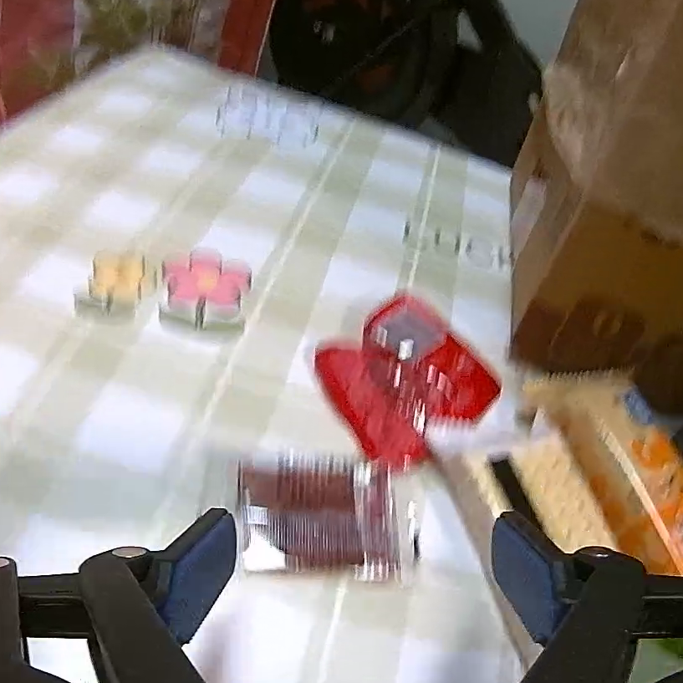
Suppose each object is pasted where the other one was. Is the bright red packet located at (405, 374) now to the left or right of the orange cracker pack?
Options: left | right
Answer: right
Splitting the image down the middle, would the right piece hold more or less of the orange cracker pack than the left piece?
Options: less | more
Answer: more
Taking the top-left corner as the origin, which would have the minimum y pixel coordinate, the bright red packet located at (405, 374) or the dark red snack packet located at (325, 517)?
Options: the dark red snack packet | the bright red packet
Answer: the bright red packet
